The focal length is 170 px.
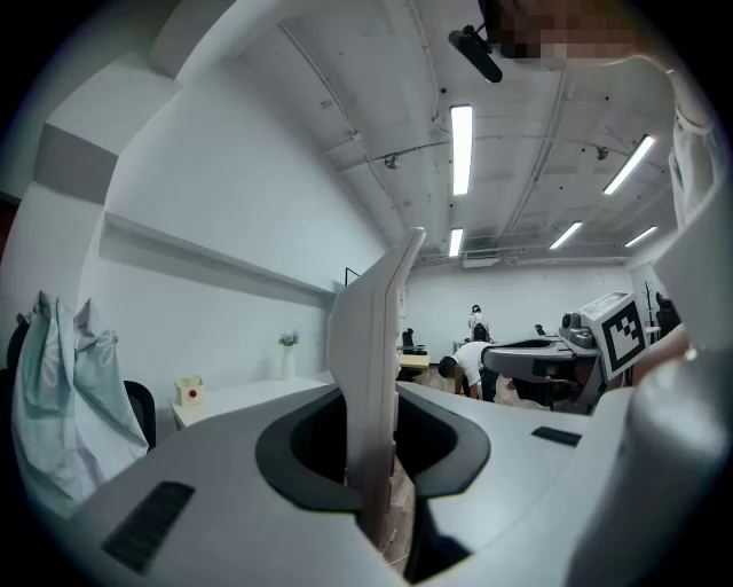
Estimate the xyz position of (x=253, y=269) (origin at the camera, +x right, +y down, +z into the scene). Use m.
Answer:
(-0.787, -0.155, 1.066)

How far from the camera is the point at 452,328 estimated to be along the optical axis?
502.8 cm

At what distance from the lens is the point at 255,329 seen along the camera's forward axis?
1.093m

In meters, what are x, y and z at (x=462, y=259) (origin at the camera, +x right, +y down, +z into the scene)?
(3.195, -1.096, 5.303)

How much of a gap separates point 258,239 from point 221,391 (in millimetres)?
946

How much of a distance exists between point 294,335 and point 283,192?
114.1 cm

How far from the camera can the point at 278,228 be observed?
1178 mm

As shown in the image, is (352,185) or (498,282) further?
(498,282)

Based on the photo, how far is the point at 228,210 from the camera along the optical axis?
0.794 metres

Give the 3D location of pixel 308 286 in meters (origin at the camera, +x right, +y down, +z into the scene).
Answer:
(-0.538, -0.057, 1.540)

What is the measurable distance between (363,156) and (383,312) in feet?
8.451

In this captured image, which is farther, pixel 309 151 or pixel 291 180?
pixel 309 151

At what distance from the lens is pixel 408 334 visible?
5301 millimetres

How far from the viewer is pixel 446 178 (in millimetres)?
2455

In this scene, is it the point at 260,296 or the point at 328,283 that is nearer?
the point at 260,296

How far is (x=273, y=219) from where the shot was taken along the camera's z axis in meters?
1.124

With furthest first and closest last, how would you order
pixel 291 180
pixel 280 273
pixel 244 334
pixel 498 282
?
pixel 498 282 > pixel 291 180 > pixel 280 273 > pixel 244 334

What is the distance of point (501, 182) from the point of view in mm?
2372

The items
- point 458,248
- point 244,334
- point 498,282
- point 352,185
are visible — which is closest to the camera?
point 244,334

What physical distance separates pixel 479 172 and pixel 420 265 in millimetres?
3761

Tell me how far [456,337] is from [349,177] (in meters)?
5.115

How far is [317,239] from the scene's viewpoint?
64.17 inches

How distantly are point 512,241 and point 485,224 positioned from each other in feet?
4.276
